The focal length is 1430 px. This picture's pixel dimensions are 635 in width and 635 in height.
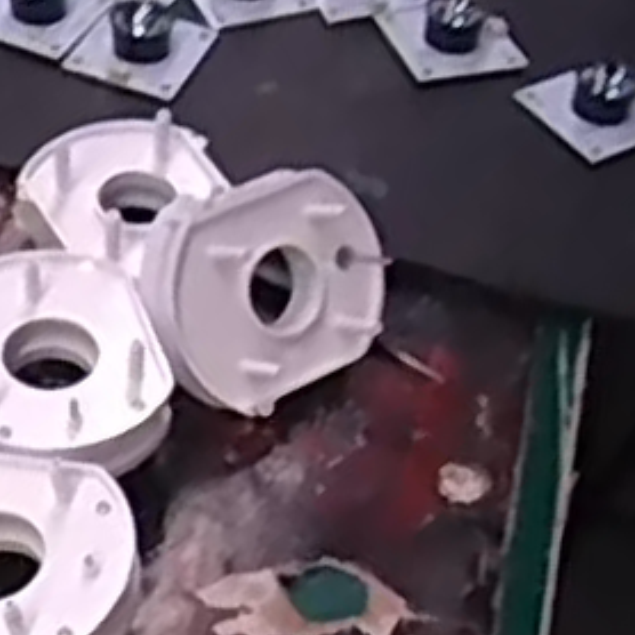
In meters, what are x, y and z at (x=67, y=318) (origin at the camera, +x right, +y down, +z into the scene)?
(-0.069, 0.000, 0.392)

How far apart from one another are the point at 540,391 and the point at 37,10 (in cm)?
22.7

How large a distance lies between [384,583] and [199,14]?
0.809 feet

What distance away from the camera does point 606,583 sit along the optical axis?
114.9 cm

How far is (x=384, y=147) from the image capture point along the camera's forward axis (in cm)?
50.4

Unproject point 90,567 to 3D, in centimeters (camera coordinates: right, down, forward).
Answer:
(-5.4, 5.9, 33.4)

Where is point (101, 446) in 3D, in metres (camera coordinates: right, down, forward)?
(-0.057, 0.034, 0.372)

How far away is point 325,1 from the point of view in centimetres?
55.0

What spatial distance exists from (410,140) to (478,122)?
26mm

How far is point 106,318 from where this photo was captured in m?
0.396

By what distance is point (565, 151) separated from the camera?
0.511m

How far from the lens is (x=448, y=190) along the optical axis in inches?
19.87

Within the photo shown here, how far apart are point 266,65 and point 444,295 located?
121mm

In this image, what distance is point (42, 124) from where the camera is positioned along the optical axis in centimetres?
50.4

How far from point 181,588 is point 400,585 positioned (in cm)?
5.9

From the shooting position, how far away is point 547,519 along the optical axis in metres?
0.407

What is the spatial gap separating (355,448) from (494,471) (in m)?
0.040

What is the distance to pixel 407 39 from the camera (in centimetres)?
53.3
